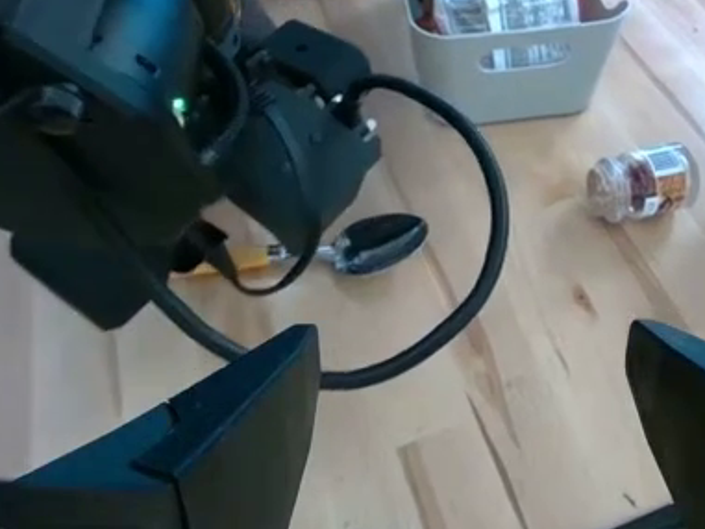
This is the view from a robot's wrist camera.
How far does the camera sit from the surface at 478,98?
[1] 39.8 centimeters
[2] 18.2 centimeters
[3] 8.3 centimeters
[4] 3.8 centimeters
1
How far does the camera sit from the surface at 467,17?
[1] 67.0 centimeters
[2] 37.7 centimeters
2
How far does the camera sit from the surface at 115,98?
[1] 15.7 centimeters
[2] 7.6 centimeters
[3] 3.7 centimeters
1
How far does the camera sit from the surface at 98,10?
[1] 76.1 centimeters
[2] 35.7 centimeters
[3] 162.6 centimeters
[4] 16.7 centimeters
4
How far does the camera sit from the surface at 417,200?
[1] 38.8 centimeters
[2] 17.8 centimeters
1
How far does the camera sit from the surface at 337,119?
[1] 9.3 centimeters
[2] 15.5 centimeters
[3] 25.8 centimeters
3
